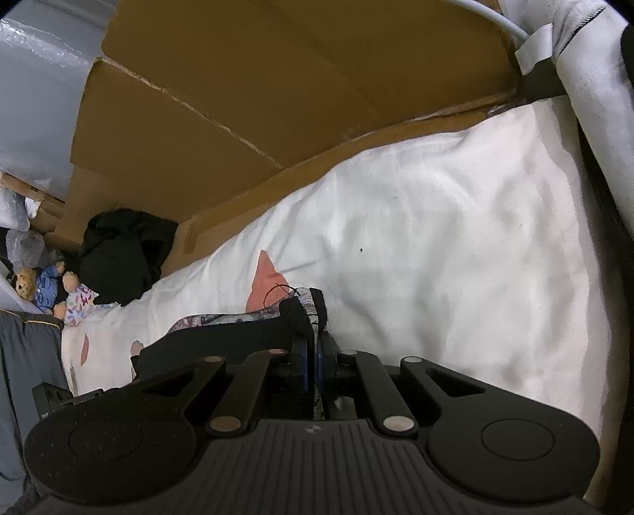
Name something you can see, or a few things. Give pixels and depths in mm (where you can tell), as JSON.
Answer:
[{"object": "garment", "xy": [238, 337]}, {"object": "bed sheet", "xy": [436, 238], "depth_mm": 128}, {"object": "cardboard", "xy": [258, 99], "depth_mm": 195}]

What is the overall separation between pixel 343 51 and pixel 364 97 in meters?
0.043

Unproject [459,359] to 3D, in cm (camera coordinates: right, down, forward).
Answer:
(6.3, 4.0, 11.2)

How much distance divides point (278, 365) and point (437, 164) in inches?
4.60

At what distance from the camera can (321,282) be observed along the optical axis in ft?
0.554

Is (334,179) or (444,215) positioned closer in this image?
(444,215)

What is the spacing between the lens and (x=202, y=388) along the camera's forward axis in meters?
0.069

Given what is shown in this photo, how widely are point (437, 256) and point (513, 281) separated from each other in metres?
0.038

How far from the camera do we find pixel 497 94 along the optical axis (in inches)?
5.66

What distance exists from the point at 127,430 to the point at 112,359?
1.805 ft

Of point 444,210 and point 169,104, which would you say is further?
point 169,104

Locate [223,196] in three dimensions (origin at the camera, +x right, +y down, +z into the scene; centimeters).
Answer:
(-11.5, -9.0, 34.8)

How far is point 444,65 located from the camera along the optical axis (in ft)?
0.450

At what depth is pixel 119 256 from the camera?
0.428 meters

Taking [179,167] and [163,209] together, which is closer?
[179,167]

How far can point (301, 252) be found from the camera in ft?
0.599

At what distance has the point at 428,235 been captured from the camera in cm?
13.0

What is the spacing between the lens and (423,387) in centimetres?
7.1
